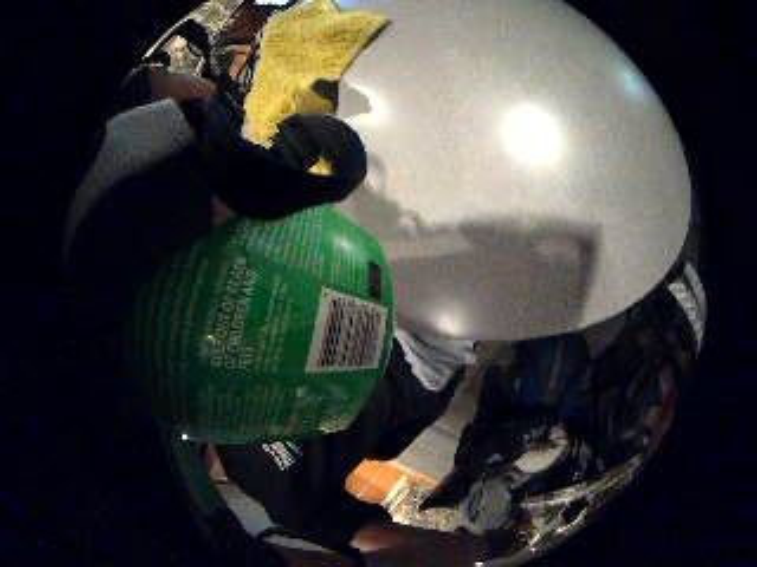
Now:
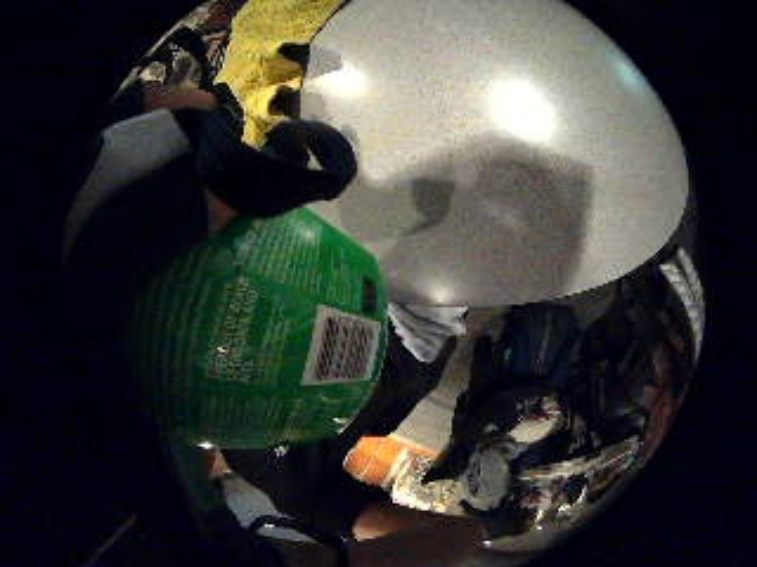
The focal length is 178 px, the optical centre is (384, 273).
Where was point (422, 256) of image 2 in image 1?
[436, 289]
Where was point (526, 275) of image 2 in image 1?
[536, 308]
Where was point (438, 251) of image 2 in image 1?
[452, 284]
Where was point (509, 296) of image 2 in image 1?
[520, 328]
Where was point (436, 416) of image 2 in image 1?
[439, 447]
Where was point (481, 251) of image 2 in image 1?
[493, 285]
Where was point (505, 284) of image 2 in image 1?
[516, 317]
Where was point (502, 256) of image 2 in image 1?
[514, 290]
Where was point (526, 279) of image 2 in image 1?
[537, 312]
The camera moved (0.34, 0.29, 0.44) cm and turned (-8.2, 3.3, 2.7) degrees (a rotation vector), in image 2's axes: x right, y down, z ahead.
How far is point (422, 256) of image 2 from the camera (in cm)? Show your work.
Same point in image 1: (436, 289)
Lens distortion: small
With the camera's turn undone = (436, 289) rotated by (8.2, -3.3, -2.7) degrees = (425, 261)
Shift in y = 261 - 256 = 5 px, too small to triangulate
Estimated depth ≈ 11.8 cm
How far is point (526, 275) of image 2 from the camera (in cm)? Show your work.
Same point in image 1: (536, 308)
Lens distortion: too large to triangulate
Estimated depth ≈ 8.9 cm
